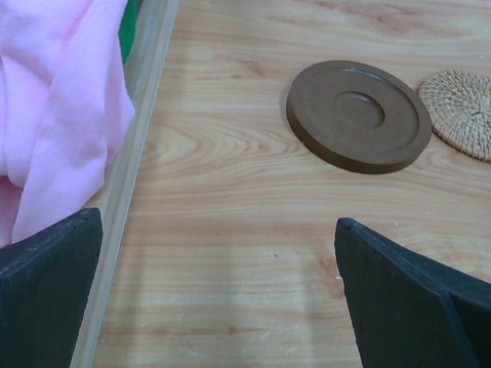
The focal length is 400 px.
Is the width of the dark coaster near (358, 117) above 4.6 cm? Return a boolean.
true
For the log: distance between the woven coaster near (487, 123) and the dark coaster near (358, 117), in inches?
approx. 4.3 in
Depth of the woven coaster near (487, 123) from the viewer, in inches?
approx. 12.4 in
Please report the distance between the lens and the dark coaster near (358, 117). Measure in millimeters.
approx. 303 mm
